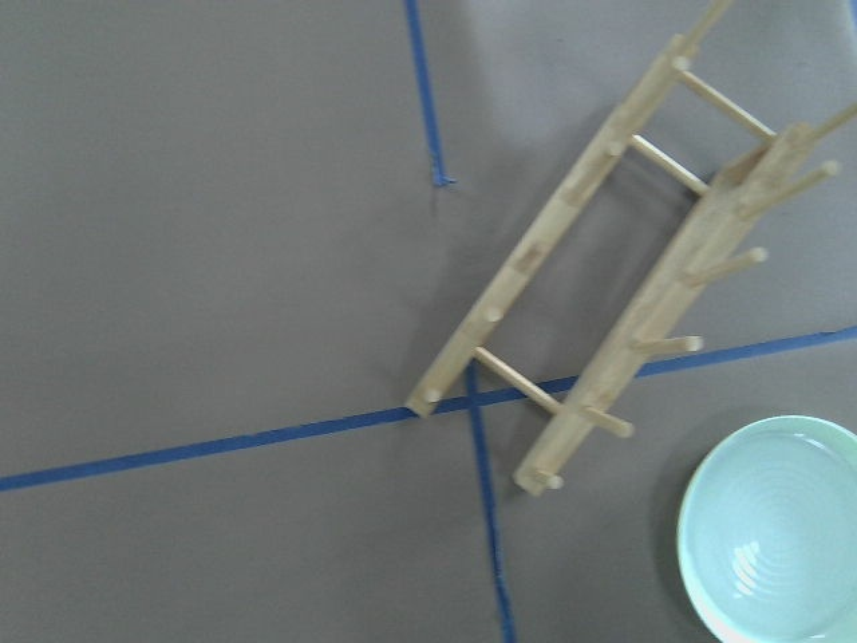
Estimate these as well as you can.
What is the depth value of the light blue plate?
19.1 inches
